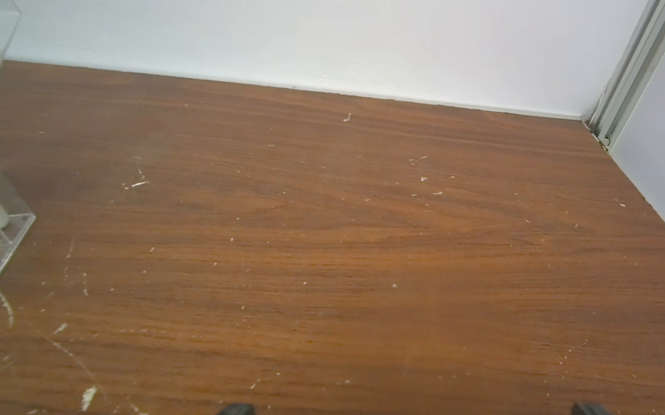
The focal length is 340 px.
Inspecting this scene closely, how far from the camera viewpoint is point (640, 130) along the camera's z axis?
359 mm

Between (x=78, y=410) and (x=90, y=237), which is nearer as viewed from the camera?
(x=78, y=410)

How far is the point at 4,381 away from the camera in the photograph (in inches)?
7.59

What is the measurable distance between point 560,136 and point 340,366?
1.304ft

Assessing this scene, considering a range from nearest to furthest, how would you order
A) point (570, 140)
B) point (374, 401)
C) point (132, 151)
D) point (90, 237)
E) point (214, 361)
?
point (374, 401) → point (214, 361) → point (90, 237) → point (132, 151) → point (570, 140)

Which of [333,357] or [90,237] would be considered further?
[90,237]

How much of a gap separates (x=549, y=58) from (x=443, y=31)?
0.444ft

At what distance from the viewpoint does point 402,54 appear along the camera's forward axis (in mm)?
422

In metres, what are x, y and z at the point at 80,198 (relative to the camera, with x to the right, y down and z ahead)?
(-0.185, -0.005, 0.299)

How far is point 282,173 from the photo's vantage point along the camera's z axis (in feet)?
1.076

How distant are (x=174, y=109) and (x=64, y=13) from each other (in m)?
0.185

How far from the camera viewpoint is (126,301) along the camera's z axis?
225 millimetres

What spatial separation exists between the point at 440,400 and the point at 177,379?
13.6 cm

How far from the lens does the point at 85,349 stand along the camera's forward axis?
20.3cm

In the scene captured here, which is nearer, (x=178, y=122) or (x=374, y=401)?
(x=374, y=401)

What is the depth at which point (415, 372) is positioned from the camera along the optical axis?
0.180 metres

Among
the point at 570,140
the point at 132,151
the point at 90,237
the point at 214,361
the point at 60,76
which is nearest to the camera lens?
the point at 214,361

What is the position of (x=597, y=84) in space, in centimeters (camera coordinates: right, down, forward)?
(33.7, -14.8, 38.5)

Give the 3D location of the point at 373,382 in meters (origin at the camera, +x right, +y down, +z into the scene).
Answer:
(0.023, 0.088, 0.178)

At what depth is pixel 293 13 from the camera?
0.425 meters

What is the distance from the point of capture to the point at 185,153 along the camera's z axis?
1.157ft

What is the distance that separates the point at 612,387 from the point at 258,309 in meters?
0.214

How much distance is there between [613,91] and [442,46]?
22.8 cm
